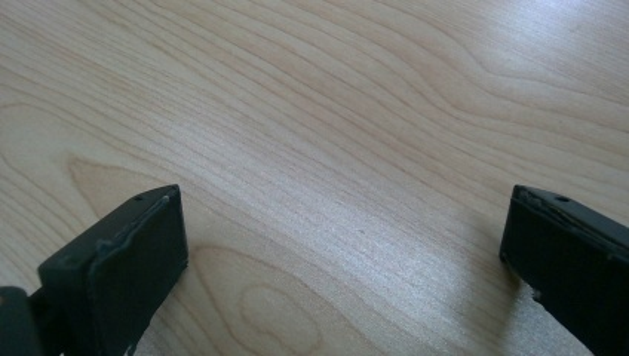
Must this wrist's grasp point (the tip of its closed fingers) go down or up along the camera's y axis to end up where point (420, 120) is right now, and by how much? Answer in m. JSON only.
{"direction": "up", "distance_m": 0.028}

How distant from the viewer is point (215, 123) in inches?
4.67

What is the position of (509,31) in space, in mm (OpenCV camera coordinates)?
(85, -64, 140)

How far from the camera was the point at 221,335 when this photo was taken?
3.51 inches

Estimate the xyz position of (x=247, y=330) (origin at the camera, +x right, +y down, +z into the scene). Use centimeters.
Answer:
(-1.9, 4.3, 9.0)

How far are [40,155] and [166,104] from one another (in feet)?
0.150

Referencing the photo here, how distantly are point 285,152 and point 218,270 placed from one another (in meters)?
0.045

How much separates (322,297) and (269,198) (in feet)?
0.116

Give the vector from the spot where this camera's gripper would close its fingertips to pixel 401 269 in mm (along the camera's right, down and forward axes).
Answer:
(17, 21, -15)

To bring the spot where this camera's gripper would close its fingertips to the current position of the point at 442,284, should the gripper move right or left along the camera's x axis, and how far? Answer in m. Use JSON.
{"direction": "right", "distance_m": 0.029}

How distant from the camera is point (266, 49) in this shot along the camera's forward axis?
0.442 feet

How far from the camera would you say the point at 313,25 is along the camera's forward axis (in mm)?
141

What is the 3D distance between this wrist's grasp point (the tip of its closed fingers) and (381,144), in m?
0.024

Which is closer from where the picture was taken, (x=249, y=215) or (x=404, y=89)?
(x=249, y=215)

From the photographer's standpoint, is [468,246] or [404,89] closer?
[468,246]

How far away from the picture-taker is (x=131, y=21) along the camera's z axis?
14.2cm

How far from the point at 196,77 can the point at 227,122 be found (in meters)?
0.026

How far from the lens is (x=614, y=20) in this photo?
0.142 meters

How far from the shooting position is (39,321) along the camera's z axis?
49 mm

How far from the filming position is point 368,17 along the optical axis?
0.471 ft

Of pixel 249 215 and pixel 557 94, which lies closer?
pixel 249 215

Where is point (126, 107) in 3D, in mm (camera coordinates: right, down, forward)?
(-71, -27, 121)

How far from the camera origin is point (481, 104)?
123mm

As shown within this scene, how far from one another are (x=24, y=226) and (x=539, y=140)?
0.578 feet
